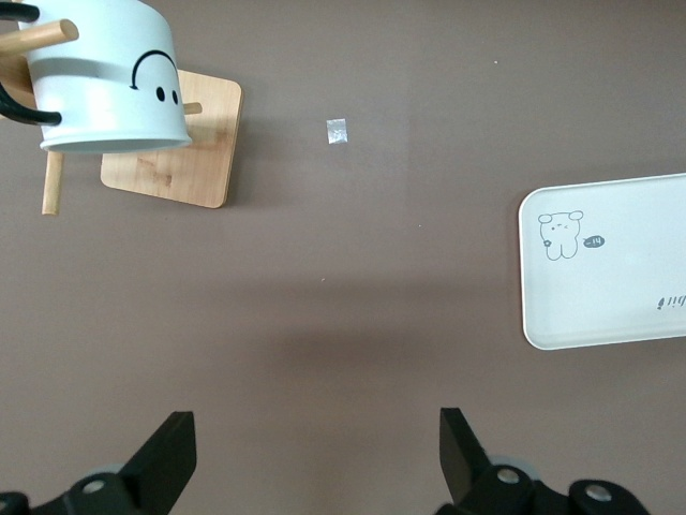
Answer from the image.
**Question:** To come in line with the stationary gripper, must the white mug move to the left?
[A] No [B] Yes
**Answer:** A

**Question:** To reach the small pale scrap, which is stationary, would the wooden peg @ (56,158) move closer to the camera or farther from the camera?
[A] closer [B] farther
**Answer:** B

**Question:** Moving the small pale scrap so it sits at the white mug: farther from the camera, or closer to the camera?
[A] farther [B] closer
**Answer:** B

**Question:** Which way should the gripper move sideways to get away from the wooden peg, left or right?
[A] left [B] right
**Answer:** B

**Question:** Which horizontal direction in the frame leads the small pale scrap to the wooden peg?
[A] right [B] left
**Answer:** B

